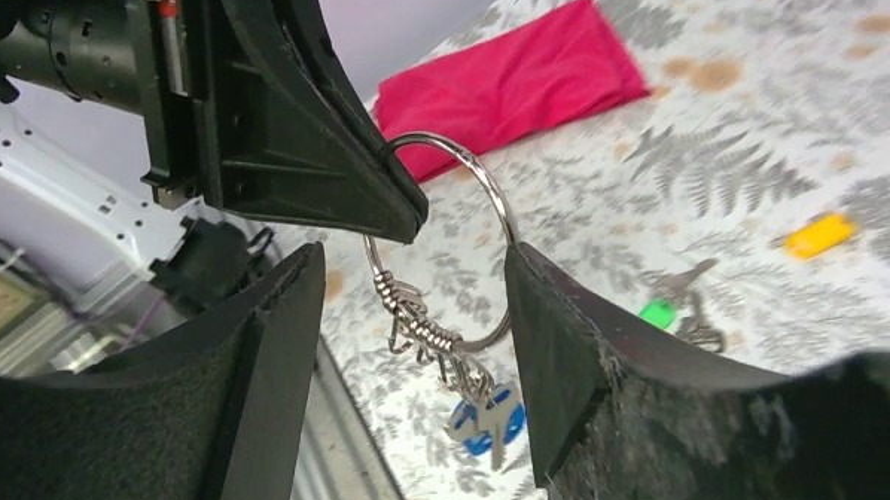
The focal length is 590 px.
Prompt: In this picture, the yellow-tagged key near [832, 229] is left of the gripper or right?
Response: right

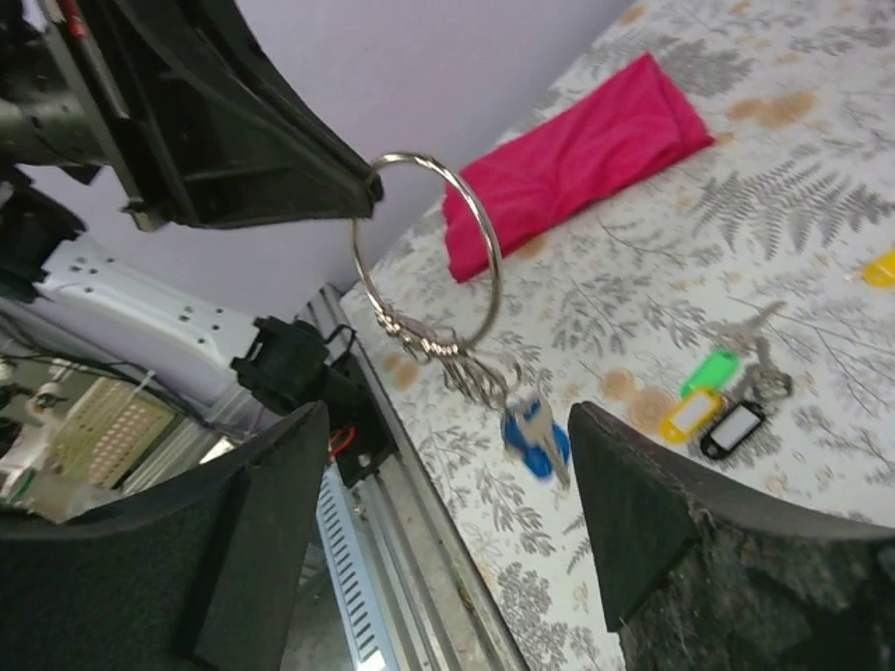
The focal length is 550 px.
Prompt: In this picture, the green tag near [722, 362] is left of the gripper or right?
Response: right

